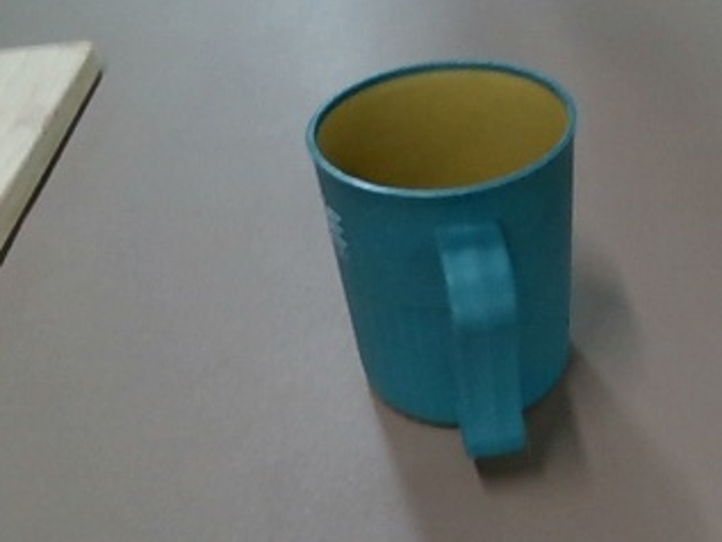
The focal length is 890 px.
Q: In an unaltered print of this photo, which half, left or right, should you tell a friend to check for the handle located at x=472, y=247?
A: Right
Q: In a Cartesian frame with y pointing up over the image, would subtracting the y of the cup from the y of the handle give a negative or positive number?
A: Negative
